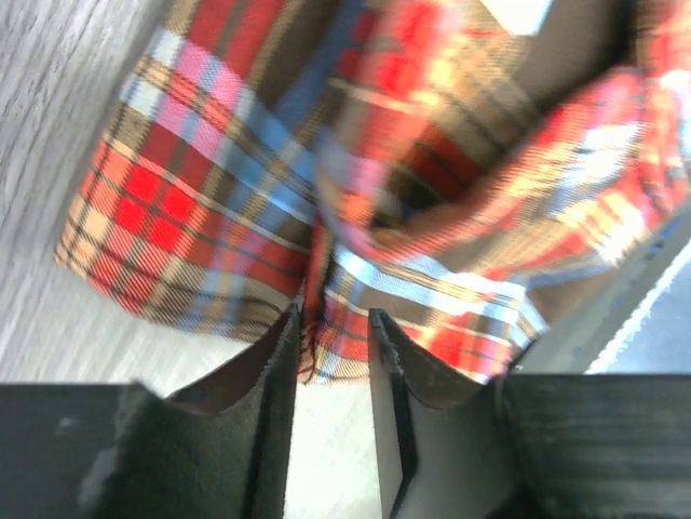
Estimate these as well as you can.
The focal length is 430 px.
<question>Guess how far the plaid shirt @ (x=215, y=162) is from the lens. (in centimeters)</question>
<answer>11.3</answer>
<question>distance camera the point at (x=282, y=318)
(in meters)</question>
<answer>0.130</answer>
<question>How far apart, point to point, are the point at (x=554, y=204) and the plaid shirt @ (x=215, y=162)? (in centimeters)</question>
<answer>11.6</answer>
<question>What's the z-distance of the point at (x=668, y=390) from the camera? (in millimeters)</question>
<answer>34</answer>
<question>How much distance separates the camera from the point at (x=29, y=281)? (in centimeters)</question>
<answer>12.7</answer>
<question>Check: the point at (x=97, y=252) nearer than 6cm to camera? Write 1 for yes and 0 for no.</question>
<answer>0</answer>
